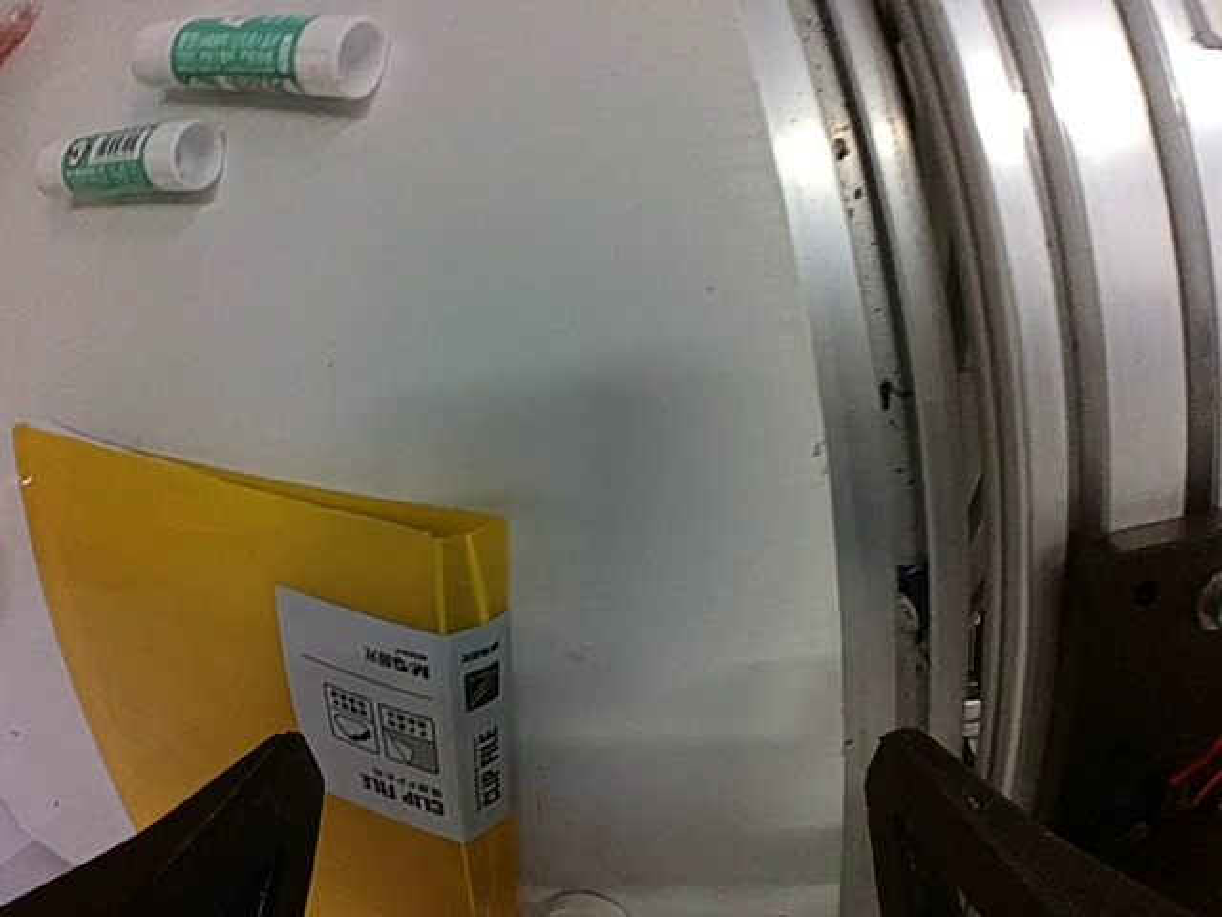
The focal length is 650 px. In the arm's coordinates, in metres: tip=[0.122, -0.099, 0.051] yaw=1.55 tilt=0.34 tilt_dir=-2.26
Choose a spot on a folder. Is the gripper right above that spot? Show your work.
Folder: at (167, 554)
Going straight down, the gripper lands at: (657, 621)
Offset right in the picture ≈ -0.159 m
Offset up in the picture ≈ -0.004 m
Picture right, in the arm's axes = (cos(yaw), sin(yaw)) = (cos(1.55), sin(1.55)) = (0.021, 1.000)
Picture up, in the arm's axes = (-sin(yaw), cos(yaw)) = (-1.000, 0.021)
Move = offset right × picture right + offset up × picture up = -0.159 × (0.021, 1.000) + (-0.004) × (-1.000, 0.021) = (0.001, -0.159) m
Target = tip + move = (0.122, -0.099) + (0.001, -0.159) = (0.123, -0.258) m
Distance to move = √(0.001² + (-0.159)²) = 0.159 m
Lined up (within 0.02 m)? 0.159 ≥ 0.02, so no
